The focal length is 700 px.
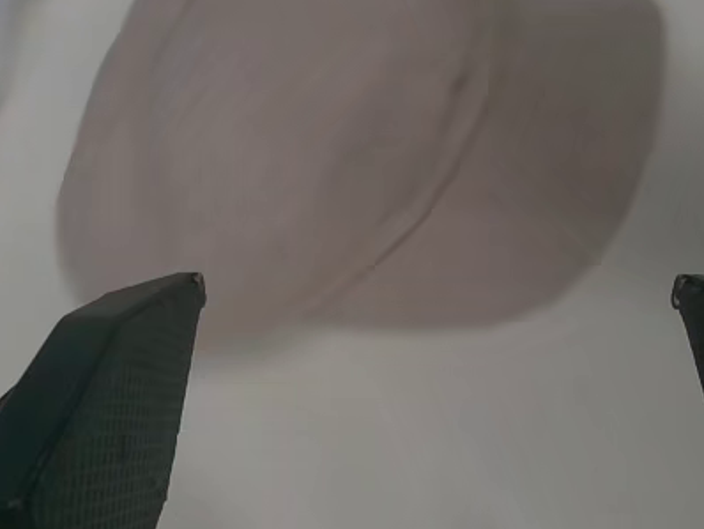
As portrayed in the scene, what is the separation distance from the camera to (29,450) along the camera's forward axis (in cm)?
6.1

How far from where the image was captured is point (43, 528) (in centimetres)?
5.9

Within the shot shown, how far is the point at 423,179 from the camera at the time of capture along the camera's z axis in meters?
0.277

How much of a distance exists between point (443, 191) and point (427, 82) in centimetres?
5.4

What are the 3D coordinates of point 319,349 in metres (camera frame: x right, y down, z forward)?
(-0.012, 0.032, 0.269)

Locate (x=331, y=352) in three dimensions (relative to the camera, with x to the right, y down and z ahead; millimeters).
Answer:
(-8, 33, 266)

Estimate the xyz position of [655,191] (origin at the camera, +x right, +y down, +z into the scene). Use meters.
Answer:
(0.105, -0.025, 0.236)

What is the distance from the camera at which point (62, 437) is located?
2.44 inches

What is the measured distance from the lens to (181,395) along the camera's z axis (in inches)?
3.94

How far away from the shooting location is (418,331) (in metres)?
0.255

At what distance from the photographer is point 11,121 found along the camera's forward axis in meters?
0.455

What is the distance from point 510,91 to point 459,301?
3.56 inches

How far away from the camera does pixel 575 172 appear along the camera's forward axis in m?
0.252

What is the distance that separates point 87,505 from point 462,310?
0.196 meters

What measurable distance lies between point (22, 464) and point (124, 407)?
16mm

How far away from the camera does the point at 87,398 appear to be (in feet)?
0.216

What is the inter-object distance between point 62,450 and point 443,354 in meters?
0.194
